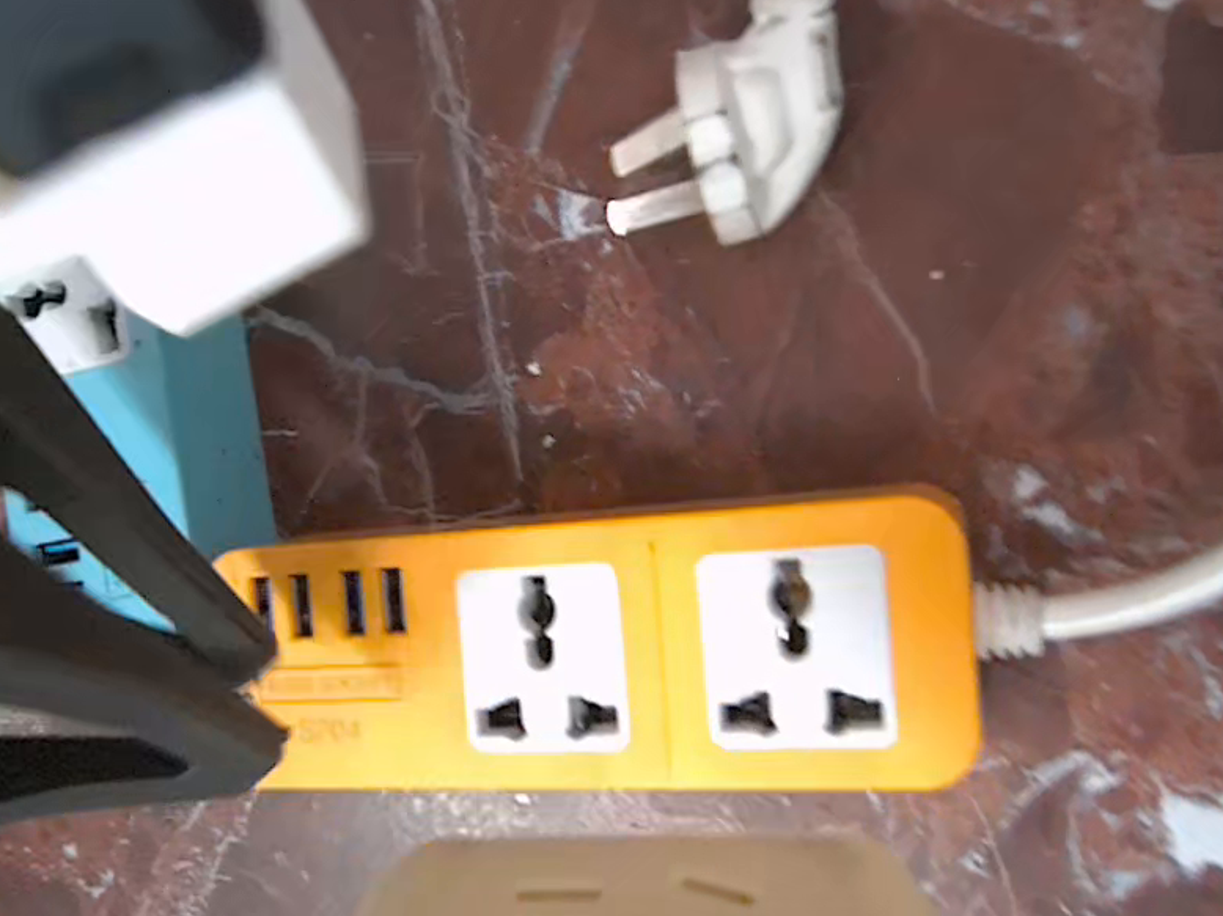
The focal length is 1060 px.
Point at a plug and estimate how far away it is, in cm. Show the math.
Pixel: (753, 121)
Endpoints: (689, 49), (833, 142)
Size in pixels = sqrt((833 - 689)^2 + (142 - 49)^2) = 171 px
Physical size: about 3.1 cm
Depth = focal length * physical size / size in pixels = 1060 * 3.1 / 171 = 19.2 cm
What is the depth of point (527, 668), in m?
0.209
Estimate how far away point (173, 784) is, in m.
0.183
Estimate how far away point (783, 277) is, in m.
0.222
